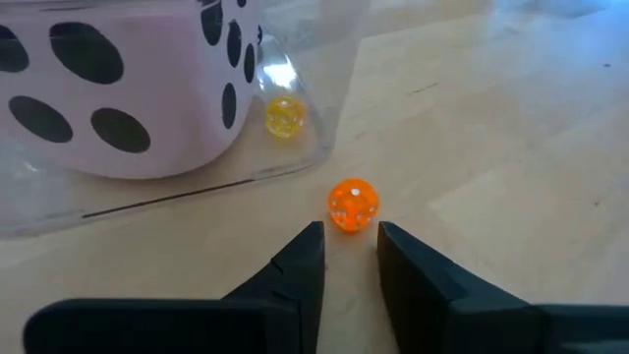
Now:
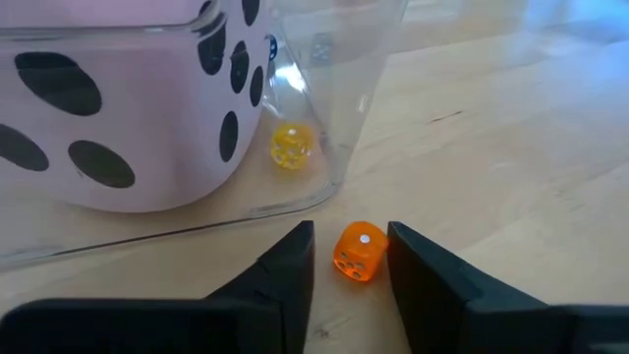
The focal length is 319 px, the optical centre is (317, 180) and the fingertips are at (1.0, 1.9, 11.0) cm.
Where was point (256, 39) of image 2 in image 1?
[246, 19]
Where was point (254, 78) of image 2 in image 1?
[246, 54]
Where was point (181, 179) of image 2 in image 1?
[191, 143]
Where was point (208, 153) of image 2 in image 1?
[213, 121]
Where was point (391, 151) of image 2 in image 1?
[374, 119]
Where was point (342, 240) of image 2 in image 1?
[334, 192]
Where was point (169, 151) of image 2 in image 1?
[180, 116]
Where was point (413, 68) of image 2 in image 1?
[390, 48]
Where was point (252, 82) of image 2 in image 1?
[245, 58]
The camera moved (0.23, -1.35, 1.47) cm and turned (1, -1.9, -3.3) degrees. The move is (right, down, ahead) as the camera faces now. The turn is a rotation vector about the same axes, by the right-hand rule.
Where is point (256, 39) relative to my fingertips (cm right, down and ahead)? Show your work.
Same point in image 1: (246, 19)
Lens distortion: small, but the parallax is too slight for a reliable depth
Depth ≈ 11.4 cm
Right of the camera = (x - centre x) * depth / focal length = (256 - 317) * 11.4 / 319 = -2.2 cm
Down from the camera = (y - centre y) * depth / focal length = (39 - 180) * 11.4 / 319 = -5.0 cm
Offset = (right, down, depth) - fingertips = (-2.2, -5.0, 11.4) - (1.0, 1.9, 11.0) = (-3.2, -6.9, 0.4) cm
Would closing now pinch that exact spot? no
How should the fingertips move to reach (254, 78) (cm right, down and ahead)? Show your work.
Same point in image 1: (246, 54)
Lens distortion: small
Without the rotation = (246, 54) rotated by (-1, 1.9, 3.3) degrees = (265, 58)
Shift in y = 58 - 78 = -20 px
Pixels from centre = 58 - 180 = -122 px
Depth = (focal length * move down - pixels from centre * move ahead) / shift = (319 * (-1.35) - (-122) * 1.47) / (-20) = (-430.65 - (-179.34)) / (-20) = -251.31 / (-20) = 12.6 cm
Right of the camera = (x - centre x) * depth / focal length = (254 - 317) * 12.6 / 319 = -2.5 cm
Down from the camera = (y - centre y) * depth / focal length = (78 - 180) * 12.6 / 319 = -4.0 cm
Offset = (right, down, depth) - fingertips = (-2.5, -4.0, 12.6) - (1.0, 1.9, 11.0) = (-3.5, -5.9, 1.6) cm
Would closing now pinch that exact spot? no
